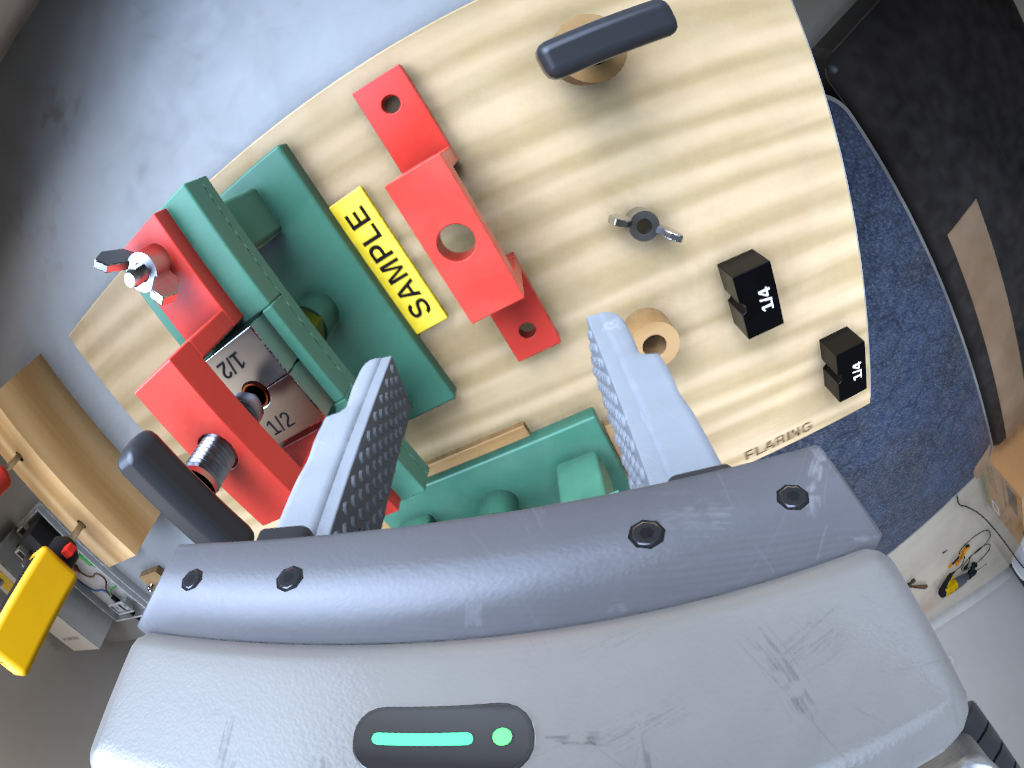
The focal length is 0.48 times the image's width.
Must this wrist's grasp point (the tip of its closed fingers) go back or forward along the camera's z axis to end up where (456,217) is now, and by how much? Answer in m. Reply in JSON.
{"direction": "forward", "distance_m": 0.048}

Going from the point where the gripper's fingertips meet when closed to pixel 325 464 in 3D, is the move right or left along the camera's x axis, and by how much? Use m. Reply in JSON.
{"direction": "left", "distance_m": 0.037}

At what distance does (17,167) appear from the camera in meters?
0.21

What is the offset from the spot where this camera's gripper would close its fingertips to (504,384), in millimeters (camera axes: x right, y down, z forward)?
(1, 7, 153)

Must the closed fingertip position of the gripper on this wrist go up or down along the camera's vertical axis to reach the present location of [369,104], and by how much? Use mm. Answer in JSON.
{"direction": "up", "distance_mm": 131}

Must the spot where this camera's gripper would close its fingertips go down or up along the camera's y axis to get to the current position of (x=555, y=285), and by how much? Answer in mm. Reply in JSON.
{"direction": "up", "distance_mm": 49}

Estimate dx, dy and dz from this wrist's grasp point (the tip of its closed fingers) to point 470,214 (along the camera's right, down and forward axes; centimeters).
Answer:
(-1.2, -6.6, 4.7)

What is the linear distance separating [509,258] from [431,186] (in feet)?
0.23

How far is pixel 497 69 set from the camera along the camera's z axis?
207 millimetres

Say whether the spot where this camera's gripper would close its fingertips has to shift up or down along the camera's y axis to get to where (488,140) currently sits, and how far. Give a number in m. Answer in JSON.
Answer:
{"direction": "up", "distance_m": 0.117}

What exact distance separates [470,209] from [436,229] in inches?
0.68

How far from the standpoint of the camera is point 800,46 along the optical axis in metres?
0.19

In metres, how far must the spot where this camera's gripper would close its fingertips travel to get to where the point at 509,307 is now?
0.12

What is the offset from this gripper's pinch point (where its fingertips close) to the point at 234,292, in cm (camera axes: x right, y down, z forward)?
(-10.9, -3.1, 2.4)

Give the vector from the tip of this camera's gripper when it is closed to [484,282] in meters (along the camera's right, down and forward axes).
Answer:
(-0.007, -0.039, 0.064)

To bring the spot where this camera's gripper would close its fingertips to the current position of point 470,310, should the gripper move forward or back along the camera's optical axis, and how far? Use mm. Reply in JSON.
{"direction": "forward", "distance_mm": 72}

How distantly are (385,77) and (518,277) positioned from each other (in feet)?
0.40

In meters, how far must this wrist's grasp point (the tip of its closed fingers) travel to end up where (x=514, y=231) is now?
0.13

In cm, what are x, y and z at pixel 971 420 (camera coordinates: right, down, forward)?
(174.6, 13.9, 126.7)

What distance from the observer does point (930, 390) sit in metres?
1.18
